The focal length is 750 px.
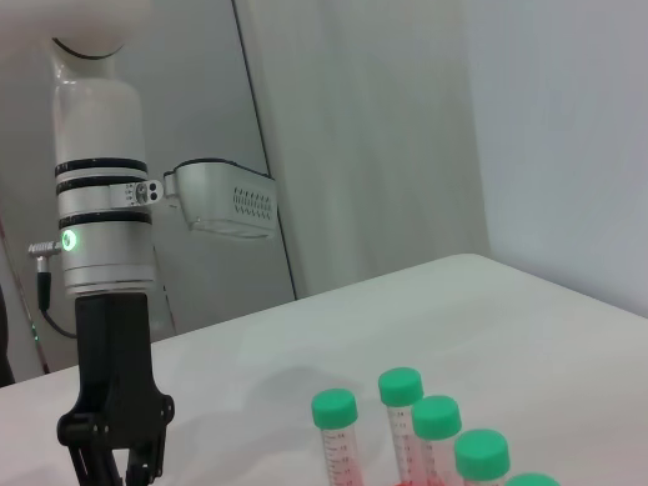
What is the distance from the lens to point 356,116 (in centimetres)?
149.7

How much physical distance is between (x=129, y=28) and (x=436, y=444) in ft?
1.076

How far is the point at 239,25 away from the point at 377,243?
69.2 centimetres

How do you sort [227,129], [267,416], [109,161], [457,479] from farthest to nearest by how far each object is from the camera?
1. [227,129]
2. [267,416]
3. [109,161]
4. [457,479]

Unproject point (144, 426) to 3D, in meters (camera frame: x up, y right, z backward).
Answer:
(-0.115, -0.113, -0.481)

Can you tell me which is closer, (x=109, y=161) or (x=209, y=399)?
(x=109, y=161)

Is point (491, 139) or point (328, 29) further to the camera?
point (328, 29)

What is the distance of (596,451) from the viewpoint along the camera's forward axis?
20.32 inches

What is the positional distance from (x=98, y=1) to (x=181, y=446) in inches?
13.48

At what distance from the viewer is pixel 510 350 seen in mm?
680

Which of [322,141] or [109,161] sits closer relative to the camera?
[109,161]

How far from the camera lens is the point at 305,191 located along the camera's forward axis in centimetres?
184.4

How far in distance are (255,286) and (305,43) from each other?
74.5 cm

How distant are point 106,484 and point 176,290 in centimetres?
154.5

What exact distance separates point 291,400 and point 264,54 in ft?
4.237

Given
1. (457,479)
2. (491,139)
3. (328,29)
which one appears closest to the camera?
(457,479)

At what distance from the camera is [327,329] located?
792 mm

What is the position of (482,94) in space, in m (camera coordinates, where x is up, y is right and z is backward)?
(0.165, 0.176, -0.837)

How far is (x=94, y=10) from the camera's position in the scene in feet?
1.538

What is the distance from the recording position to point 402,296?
849 mm

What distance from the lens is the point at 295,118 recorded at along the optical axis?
1762 mm

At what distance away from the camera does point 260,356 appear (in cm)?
75.1

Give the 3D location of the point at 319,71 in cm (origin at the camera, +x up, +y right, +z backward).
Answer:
(35.9, -1.0, -158.3)
